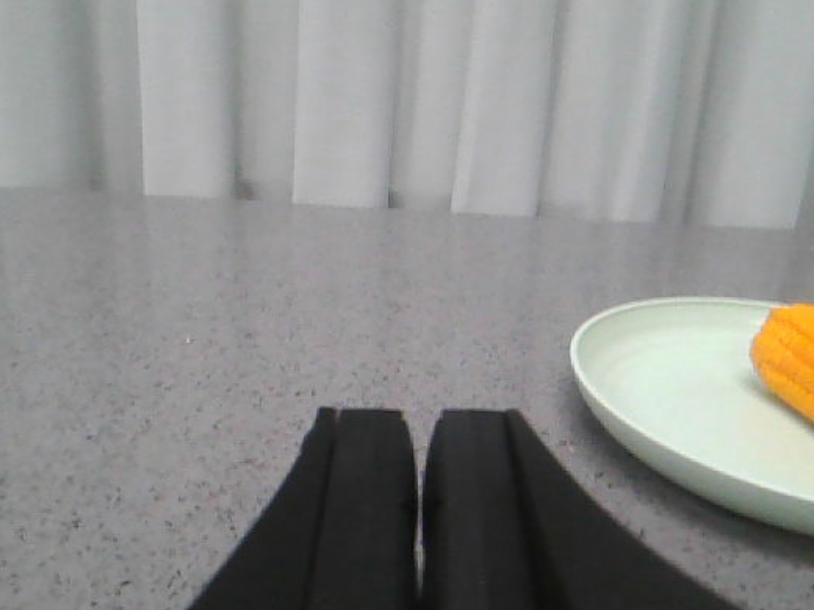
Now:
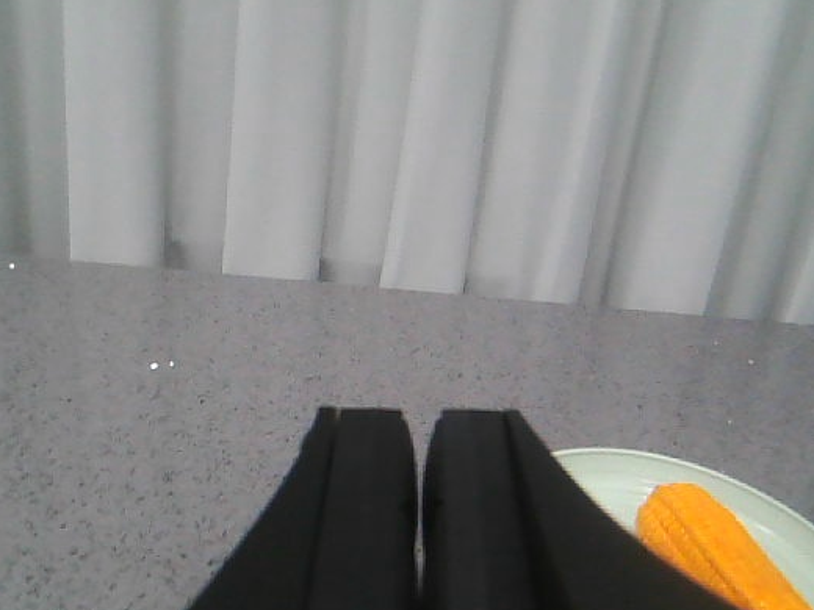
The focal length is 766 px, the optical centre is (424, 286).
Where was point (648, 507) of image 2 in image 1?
[764, 332]
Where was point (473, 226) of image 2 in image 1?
[543, 148]
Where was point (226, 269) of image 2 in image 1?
[295, 198]
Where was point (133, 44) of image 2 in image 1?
out of view
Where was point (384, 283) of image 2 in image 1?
[455, 208]
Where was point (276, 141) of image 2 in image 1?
[340, 66]
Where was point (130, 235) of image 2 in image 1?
[201, 173]
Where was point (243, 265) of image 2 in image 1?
[311, 199]
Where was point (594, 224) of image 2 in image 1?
[671, 139]
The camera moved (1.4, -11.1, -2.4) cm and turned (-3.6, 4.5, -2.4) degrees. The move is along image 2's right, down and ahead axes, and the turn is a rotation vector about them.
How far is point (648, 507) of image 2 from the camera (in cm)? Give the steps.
Same point in image 1: (764, 332)
Lens distortion: small
With the camera's turn undone = (764, 332) rotated by (3.6, -4.5, 2.4) degrees = (692, 296)
Shift in y = 296 - 507 = -211 px
Pixels from centre = 296 - 286 = 10 px
Depth = (focal length · move down - pixels from centre · move ahead) / shift = (766 · (-11.1) - 10 · (-2.4)) / (-211) = (-8502.6 - (-24)) / (-211) = -8478.6 / (-211) = 40.2 cm
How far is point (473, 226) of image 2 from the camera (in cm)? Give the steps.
Same point in image 1: (543, 148)
Lens distortion: small
With the camera's turn undone = (543, 148) rotated by (3.6, -4.5, 2.4) degrees = (490, 103)
Shift in y = 103 - 226 = -123 px
Pixels from centre = 103 - 286 = -183 px
Depth = (focal length · move down - pixels from centre · move ahead) / shift = (766 · (-11.1) - (-183) · (-2.4)) / (-123) = (-8502.6 - 439.2) / (-123) = -8941.8 / (-123) = 72.7 cm
